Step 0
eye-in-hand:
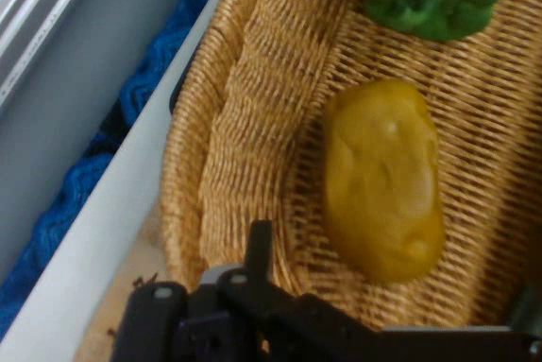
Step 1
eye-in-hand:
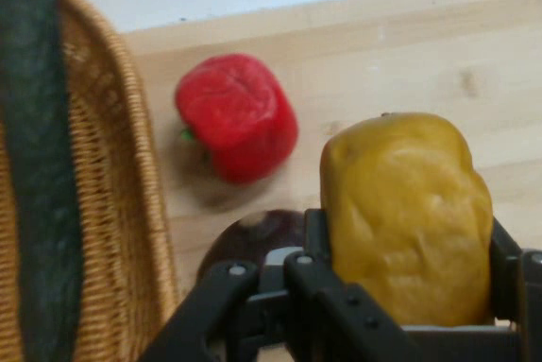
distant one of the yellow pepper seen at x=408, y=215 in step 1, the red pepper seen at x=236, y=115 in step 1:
the red pepper
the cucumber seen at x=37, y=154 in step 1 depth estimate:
31.5 centimetres
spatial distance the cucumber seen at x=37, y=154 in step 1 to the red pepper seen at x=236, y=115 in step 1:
11.0 centimetres
